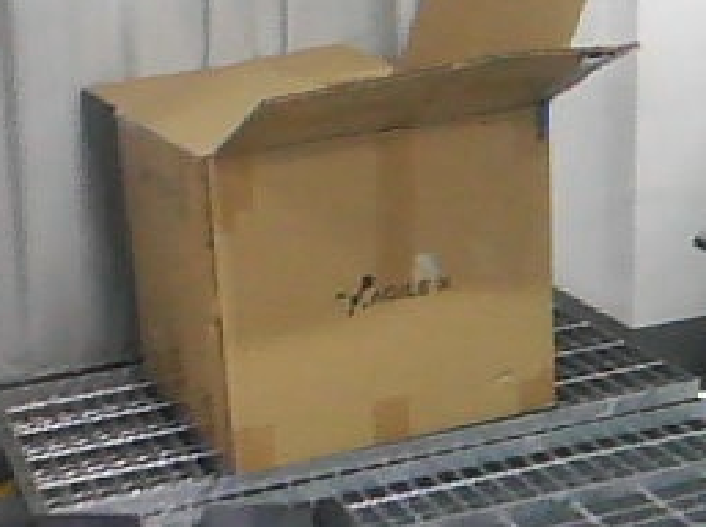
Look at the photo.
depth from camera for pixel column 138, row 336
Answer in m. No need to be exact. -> 2.4
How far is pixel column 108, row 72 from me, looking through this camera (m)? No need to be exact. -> 2.2
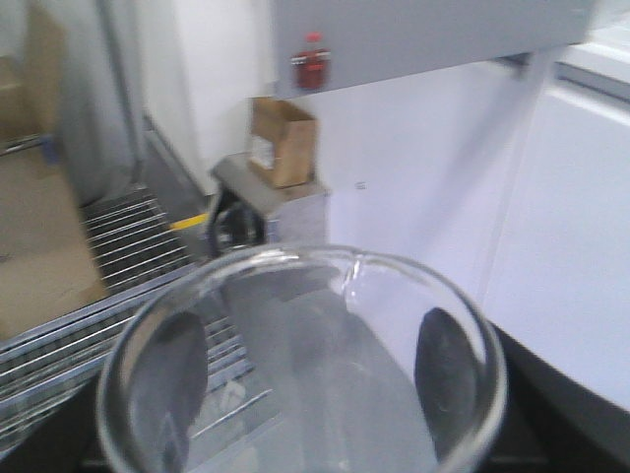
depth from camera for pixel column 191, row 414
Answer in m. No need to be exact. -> 0.1
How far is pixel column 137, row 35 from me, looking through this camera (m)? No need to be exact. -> 1.5
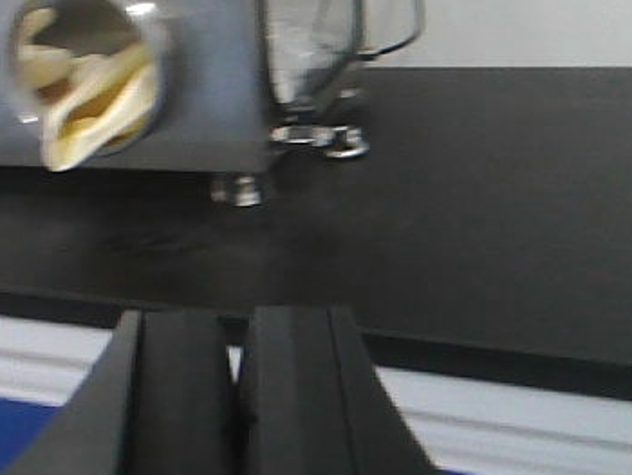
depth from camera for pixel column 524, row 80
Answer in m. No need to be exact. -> 1.0
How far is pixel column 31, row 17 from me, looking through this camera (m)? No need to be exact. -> 0.7
